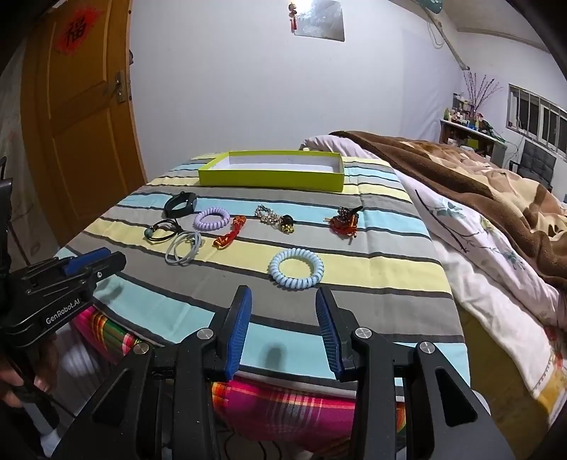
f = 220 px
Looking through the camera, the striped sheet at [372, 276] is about 0.203 meters away.
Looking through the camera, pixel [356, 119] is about 1.447 meters away.
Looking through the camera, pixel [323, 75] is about 1.195 meters away.
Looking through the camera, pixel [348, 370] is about 0.064 meters away.
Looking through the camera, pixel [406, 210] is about 0.305 meters away.
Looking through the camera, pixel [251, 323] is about 0.164 meters away.
